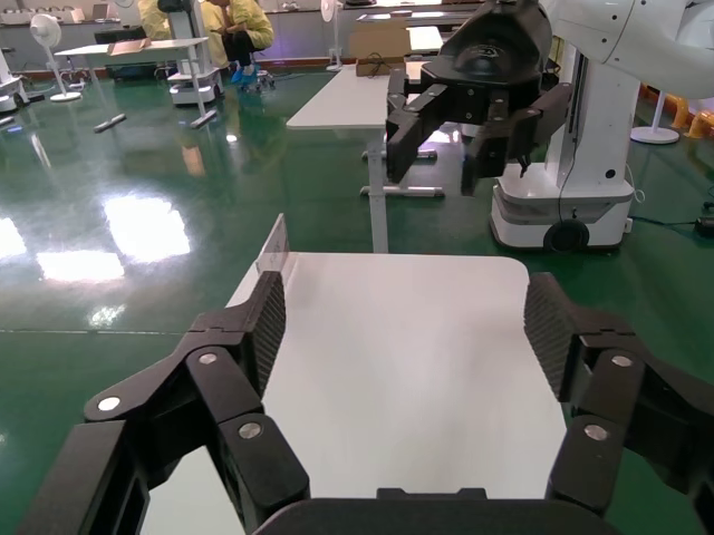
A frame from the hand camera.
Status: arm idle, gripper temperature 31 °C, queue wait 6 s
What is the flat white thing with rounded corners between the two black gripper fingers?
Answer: A tabletop
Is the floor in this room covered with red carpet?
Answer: No, it's shiny and green.
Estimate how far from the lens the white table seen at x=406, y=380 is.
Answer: 0.72 m.
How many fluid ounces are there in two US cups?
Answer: Two US cups hold 16 US fluid ounces.
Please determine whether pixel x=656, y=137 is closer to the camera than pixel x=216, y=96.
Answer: Yes.
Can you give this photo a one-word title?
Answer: Robotics
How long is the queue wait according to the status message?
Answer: 6 s
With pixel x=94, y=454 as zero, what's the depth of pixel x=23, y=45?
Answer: 4.84 m.
